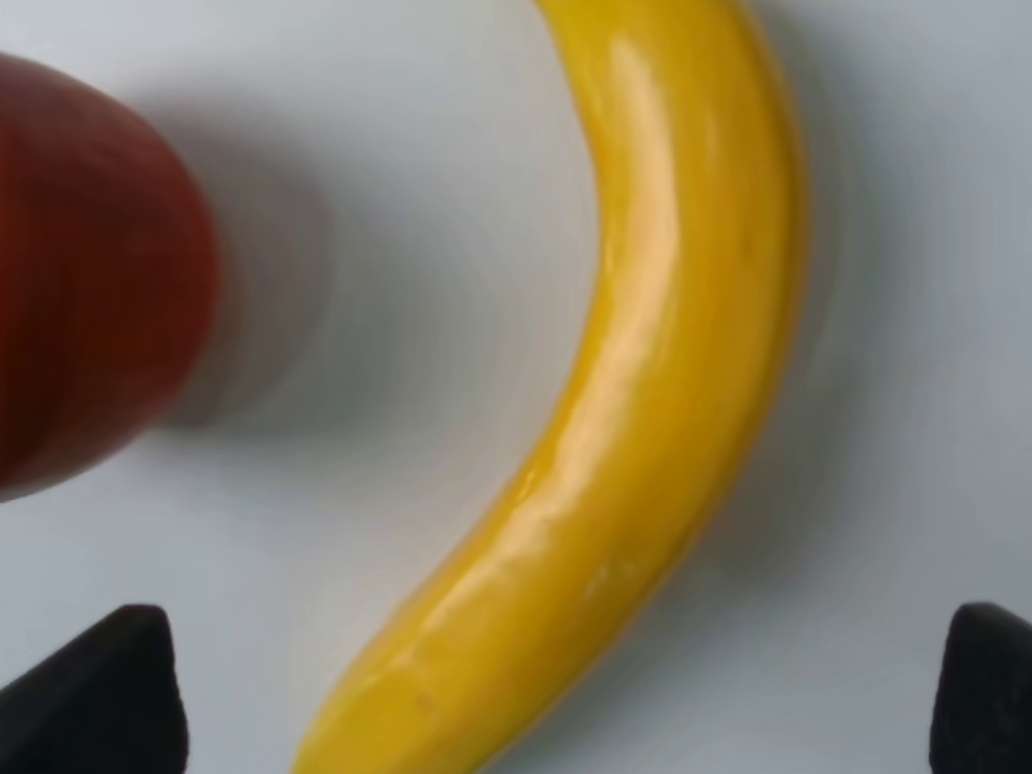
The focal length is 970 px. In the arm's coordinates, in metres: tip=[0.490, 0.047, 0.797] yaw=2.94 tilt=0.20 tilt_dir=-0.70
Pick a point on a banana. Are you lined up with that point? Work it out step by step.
Banana: at (645, 405)
Spot straight below the gripper: (586, 499)
Error right in the picture ≈ 0.009 m
Error up in the picture ≈ 0.016 m
Picture right, in the arm's axes = (cos(yaw), sin(yaw)) = (cos(2.94), sin(2.94)) = (-0.980, 0.200)
Picture up, in the arm's axes = (-sin(yaw), cos(yaw)) = (-0.200, -0.980)
Move = error right × picture right + error up × picture up = 0.009 × (-0.980, 0.200) + 0.016 × (-0.200, -0.980) = (-0.012, -0.014) m
Target = tip + move = (0.490, 0.047) + (-0.012, -0.014) = (0.478, 0.033) m
Length of the move = √((-0.012)² + (-0.014)²) = 0.018 m
Lined up (within 0.02 m)? 0.018 < 0.02, so yes
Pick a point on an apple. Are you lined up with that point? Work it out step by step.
Apple: at (81, 274)
Spot straight below the gripper: (586, 499)
Error right in the picture ≈ -0.076 m
Error up in the picture ≈ 0.038 m
Picture right, in the arm's axes = (cos(yaw), sin(yaw)) = (cos(2.94), sin(2.94)) = (-0.980, 0.200)
Picture up, in the arm's axes = (-sin(yaw), cos(yaw)) = (-0.200, -0.980)
Move = error right × picture right + error up × picture up = -0.076 × (-0.980, 0.200) + 0.038 × (-0.200, -0.980) = (0.067, -0.052) m
Target = tip + move = (0.490, 0.047) + (0.067, -0.052) = (0.557, -0.005) m
Length of the move = √(0.067² + (-0.052)²) = 0.085 m
Lined up (within 0.02 m)? 0.085 ≥ 0.02, so no
